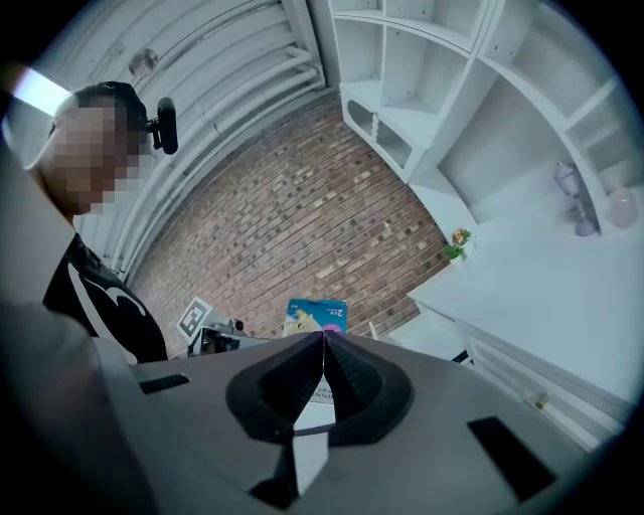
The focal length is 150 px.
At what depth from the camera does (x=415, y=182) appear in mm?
738

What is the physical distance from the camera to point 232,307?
3.376ft

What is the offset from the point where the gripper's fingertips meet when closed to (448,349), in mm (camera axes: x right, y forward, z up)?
(451, 292, -278)

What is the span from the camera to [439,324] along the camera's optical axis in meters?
0.580

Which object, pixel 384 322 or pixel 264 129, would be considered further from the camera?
pixel 264 129

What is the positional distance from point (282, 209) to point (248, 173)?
0.513 metres

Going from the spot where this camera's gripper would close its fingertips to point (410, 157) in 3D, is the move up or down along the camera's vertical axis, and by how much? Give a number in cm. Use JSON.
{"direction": "up", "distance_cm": 52.2}

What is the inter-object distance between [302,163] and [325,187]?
0.288 m

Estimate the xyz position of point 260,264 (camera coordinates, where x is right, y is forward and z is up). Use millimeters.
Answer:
(-437, 1015, -54)

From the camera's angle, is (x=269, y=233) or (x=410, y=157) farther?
(x=269, y=233)

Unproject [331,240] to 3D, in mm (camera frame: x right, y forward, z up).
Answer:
(54, 941, 96)

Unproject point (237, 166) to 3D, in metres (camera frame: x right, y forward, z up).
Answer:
(-0.760, 1.146, 0.806)

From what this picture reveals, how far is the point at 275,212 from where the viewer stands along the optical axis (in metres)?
1.028

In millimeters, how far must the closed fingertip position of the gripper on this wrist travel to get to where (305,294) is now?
861

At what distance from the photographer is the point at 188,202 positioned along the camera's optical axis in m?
1.241

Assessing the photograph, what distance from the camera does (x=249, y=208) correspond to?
1073mm

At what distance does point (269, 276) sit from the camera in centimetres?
99.5

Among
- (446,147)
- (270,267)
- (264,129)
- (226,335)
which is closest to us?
(226,335)

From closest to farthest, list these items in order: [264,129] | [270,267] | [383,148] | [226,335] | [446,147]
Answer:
[226,335] → [446,147] → [383,148] → [270,267] → [264,129]

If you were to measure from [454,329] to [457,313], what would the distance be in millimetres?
214

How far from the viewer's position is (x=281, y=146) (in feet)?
3.550

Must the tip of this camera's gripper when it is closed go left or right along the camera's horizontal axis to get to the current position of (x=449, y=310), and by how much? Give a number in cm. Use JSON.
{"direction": "right", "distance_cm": 39.4}

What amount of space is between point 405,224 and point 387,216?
0.118 meters

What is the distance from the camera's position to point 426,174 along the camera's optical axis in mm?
726

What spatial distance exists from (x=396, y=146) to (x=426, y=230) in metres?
0.530

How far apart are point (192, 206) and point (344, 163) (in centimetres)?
149.0

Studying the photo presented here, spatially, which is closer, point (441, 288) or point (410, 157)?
point (441, 288)
